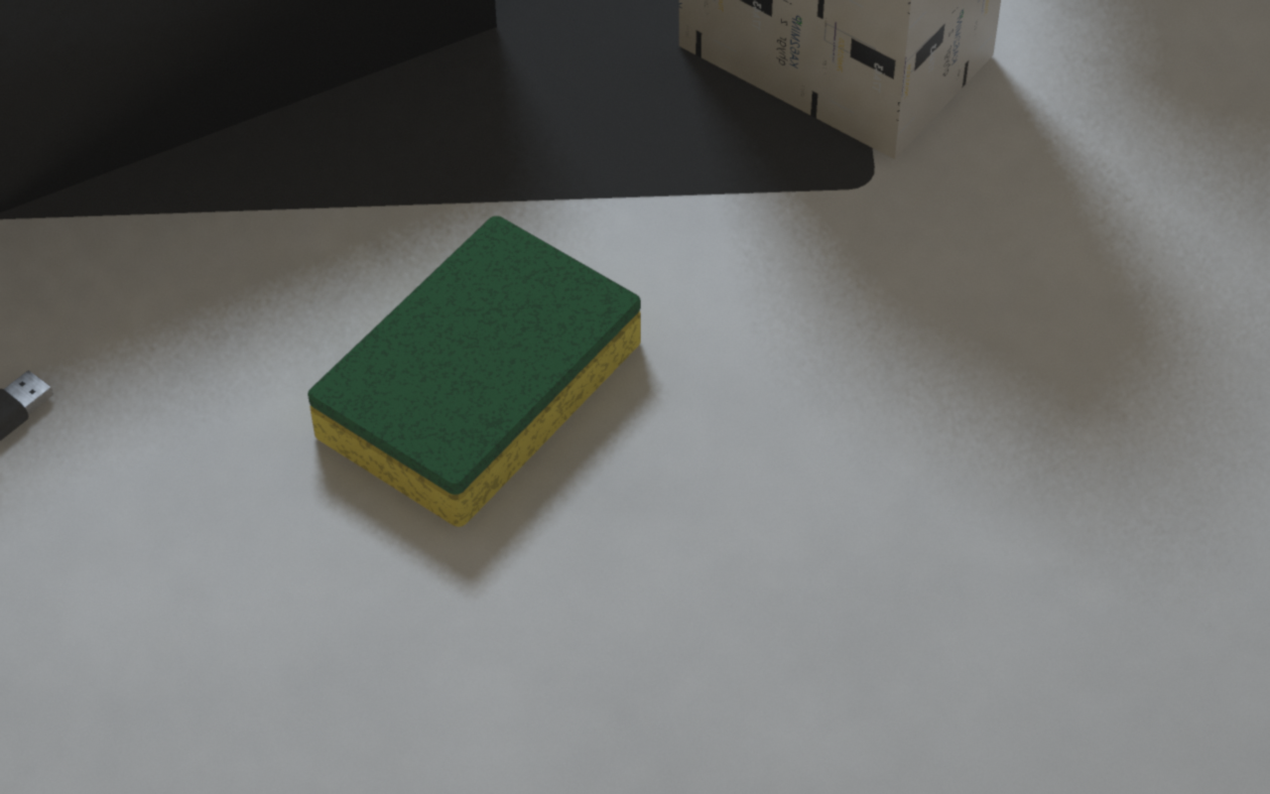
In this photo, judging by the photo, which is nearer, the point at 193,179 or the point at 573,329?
the point at 573,329

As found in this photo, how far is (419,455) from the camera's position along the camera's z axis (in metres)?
0.868

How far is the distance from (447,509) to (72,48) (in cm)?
21.7

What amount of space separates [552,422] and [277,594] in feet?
0.360

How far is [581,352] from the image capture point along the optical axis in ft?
2.934

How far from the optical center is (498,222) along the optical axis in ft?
3.053

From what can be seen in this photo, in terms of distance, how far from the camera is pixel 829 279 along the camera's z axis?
3.106ft

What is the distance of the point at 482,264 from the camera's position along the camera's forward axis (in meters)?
0.919

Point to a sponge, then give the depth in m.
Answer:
[475, 369], 0.890 m

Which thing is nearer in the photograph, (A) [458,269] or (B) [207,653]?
(B) [207,653]

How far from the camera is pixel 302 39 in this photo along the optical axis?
98.0 centimetres

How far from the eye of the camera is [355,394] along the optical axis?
2.900 feet

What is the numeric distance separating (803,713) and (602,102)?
0.907 ft

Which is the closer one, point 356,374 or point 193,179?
point 356,374

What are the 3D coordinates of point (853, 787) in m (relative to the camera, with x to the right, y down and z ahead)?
(0.068, 0.121, 0.819)

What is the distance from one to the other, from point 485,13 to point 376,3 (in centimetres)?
5.1

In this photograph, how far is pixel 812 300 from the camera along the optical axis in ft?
3.086

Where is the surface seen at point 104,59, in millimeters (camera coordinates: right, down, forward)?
(-189, -120, 940)
